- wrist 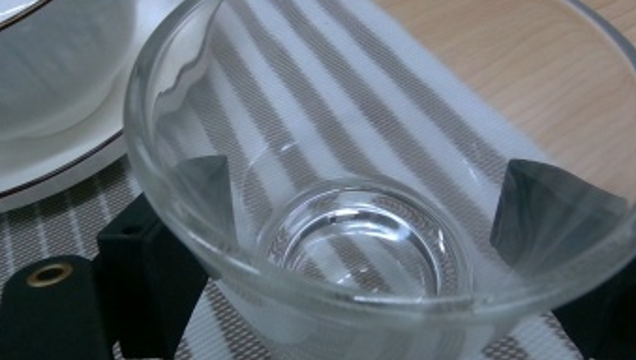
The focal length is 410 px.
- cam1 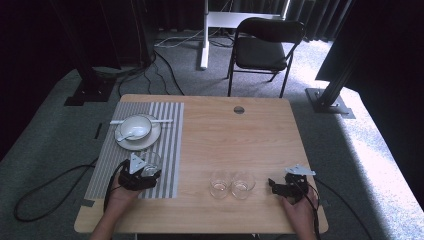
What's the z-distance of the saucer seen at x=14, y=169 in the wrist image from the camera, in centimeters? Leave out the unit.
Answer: 18.2
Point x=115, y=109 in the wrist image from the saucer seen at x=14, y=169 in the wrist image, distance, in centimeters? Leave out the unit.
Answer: 5.1
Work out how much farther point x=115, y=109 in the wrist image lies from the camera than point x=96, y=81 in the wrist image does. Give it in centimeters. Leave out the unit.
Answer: 3.4
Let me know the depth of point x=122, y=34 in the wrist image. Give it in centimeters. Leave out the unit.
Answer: 15.6
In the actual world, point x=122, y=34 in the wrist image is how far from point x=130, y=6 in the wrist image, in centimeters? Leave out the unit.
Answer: 1.2
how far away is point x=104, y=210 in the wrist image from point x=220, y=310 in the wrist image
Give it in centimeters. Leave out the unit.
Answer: 6.8
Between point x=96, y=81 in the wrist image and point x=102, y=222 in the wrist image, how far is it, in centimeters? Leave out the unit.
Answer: 5.5
